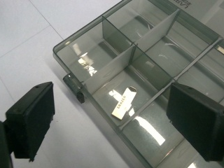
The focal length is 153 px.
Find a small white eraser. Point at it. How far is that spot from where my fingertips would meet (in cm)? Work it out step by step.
Where the fingertips would meet: pixel (109, 92), depth ≈ 11.2 cm
Small white eraser: pixel (124, 103), depth ≈ 16.2 cm
Ahead = object depth − fingertip depth = 16.2 − 11.2 = 5.0 cm
Right of the fingertips ≈ 2.0 cm
Down from the fingertips ≈ 1.4 cm
Distance = √(ahead² + right² + down²) = √(5.0² + 2.0² + 1.4²) = 5.6 cm
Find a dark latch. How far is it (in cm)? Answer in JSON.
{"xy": [75, 87], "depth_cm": 13.9}
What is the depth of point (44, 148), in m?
0.155
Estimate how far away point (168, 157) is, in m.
0.145
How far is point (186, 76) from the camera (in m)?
0.171
